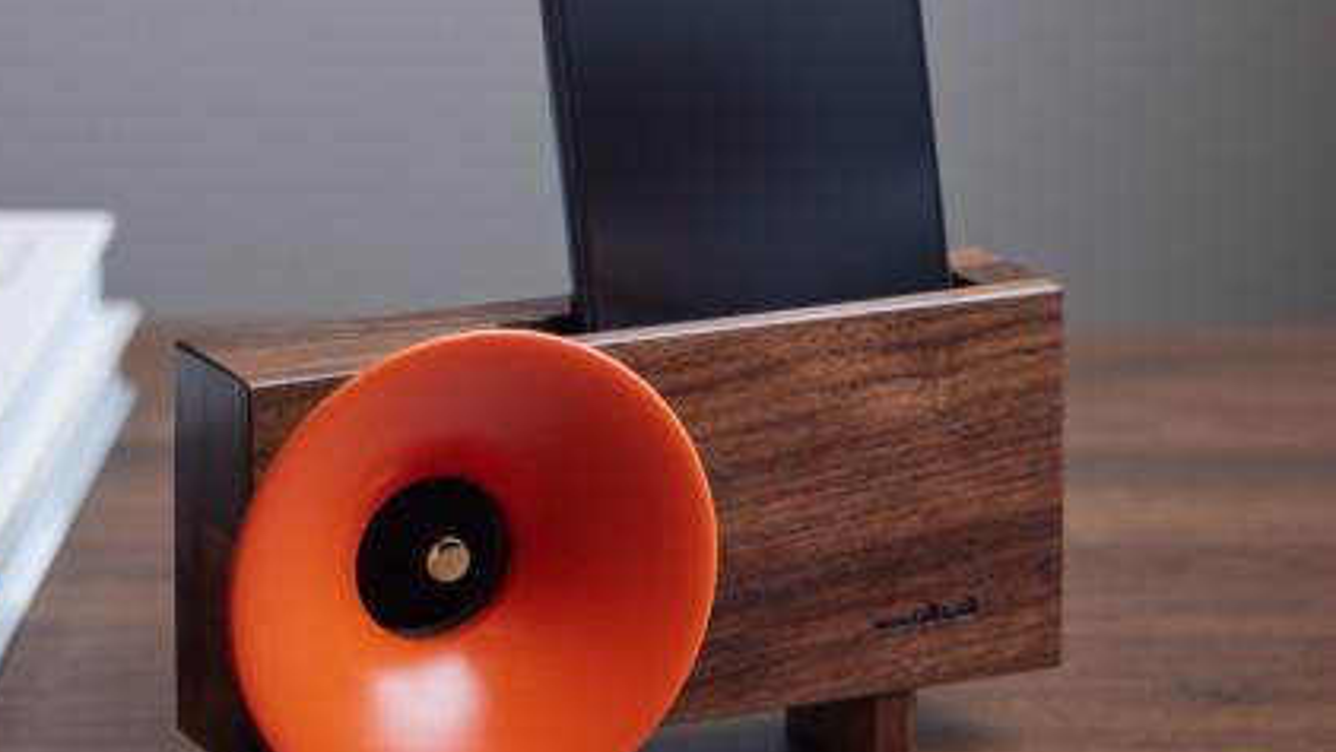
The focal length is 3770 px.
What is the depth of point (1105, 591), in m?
0.86
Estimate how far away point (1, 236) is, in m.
0.97
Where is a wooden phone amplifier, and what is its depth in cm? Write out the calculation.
Pixel: (798, 487)
Opposite edges: (176, 493), (1058, 493)
Size in the image = 1058 - 176 = 882 px
Physical size ≈ 17.7 cm
Depth = focal length × physical size / size in the image = 3770 × 17.7 / 882 = 75.7 cm
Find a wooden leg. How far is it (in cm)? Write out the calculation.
Pixel: (858, 728)
Opposite edges: (785, 728), (915, 728)
Size in the image = 915 - 785 = 130 px
Physical size ≈ 2.7 cm
Depth = focal length × physical size / size in the image = 3770 × 2.7 / 130 = 78.3 cm
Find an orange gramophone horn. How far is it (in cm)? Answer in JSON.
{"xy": [471, 585], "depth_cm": 73.3}
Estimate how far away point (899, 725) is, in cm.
76.8
